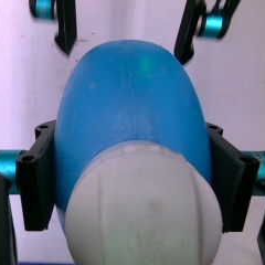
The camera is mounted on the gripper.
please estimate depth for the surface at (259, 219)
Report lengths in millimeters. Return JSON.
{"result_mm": 327}

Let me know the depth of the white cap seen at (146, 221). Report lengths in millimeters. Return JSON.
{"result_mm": 54}

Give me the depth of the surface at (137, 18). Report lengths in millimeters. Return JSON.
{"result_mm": 289}

